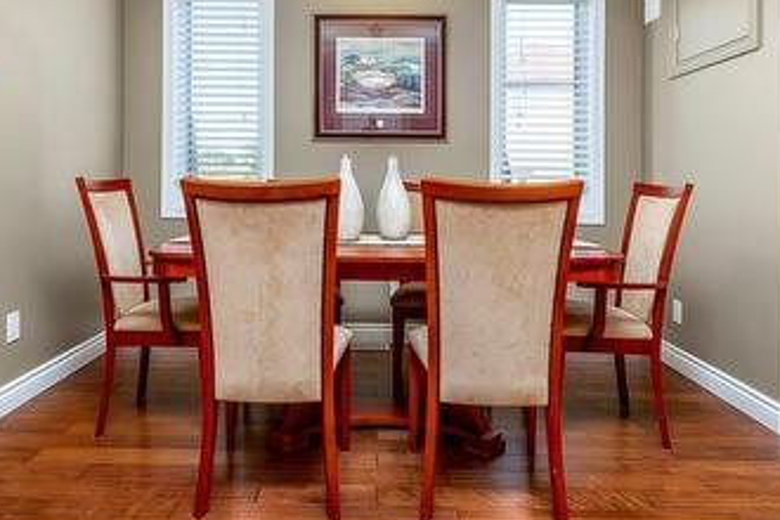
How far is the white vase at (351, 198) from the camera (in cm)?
273.6
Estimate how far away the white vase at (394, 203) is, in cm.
276.2
